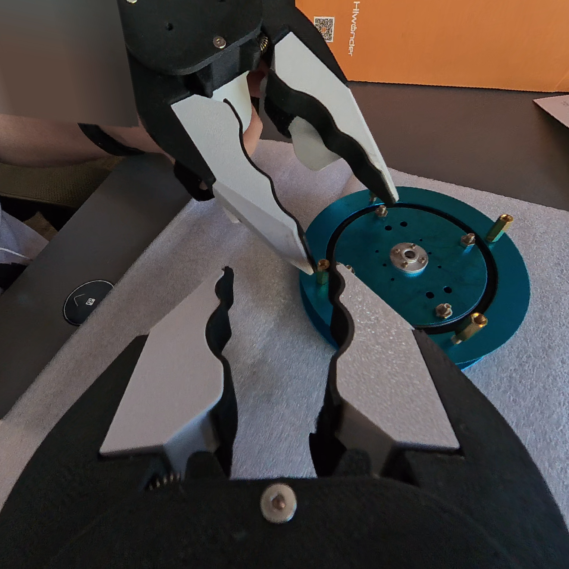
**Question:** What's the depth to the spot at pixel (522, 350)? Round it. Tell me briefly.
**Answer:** Close to 16 centimetres.

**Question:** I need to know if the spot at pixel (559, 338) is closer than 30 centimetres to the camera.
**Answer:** Yes

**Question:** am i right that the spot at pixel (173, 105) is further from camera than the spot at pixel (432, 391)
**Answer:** Yes

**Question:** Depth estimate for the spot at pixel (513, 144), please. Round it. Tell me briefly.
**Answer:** Approximately 26 centimetres.

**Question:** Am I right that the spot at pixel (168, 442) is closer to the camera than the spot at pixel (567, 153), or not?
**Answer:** Yes

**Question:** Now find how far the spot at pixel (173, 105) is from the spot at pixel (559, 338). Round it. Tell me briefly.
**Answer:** Around 23 centimetres, point to point.

